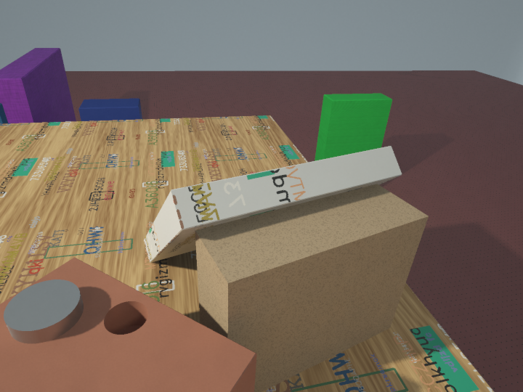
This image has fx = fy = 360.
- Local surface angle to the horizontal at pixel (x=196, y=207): 45 degrees
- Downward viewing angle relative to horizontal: 31 degrees
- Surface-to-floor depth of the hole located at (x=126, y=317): 2.0cm
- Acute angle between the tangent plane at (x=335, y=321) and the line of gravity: 0 degrees
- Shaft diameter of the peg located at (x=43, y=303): 3.4cm
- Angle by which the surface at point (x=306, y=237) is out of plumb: 90 degrees
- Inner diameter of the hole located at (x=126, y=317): 2.2cm
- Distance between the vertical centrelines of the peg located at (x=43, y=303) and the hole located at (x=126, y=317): 4.0cm
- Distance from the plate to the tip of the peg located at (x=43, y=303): 0.9cm
